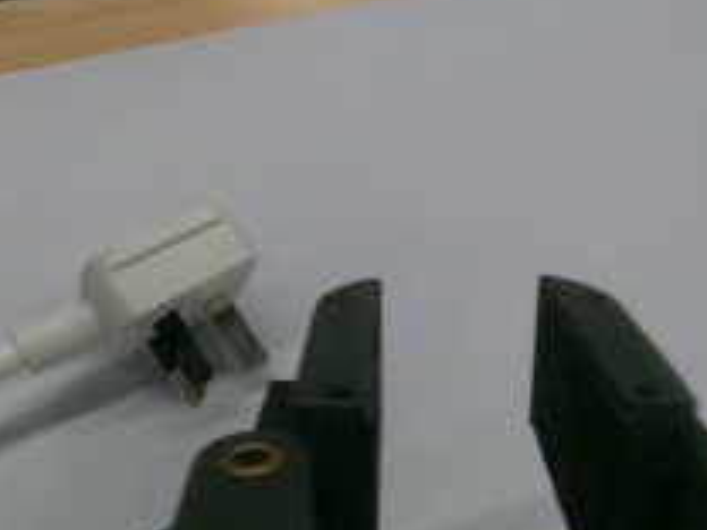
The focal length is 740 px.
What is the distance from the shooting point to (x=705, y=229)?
8.80 inches

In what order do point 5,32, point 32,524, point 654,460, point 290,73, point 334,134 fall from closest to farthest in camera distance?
point 654,460 < point 32,524 < point 334,134 < point 290,73 < point 5,32

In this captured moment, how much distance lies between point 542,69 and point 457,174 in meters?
0.076

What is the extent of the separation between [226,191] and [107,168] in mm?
38

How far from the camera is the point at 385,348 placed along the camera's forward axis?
7.38 inches

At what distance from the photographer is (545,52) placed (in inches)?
11.44

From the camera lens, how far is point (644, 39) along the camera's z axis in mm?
303

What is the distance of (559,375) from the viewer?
9.3 cm

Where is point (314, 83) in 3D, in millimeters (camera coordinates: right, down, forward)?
(-14, -65, 268)

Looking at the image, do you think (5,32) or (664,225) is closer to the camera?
(664,225)

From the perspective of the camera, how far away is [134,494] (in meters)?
0.158

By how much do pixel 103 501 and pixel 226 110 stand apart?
0.142 metres

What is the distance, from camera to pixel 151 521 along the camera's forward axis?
153 mm

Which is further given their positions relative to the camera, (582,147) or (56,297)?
(582,147)

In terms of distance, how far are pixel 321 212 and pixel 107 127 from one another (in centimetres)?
7.9

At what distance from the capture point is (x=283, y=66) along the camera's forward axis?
0.275 meters

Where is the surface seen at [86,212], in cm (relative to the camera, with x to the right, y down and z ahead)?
(-7.7, -1.5, 21.7)
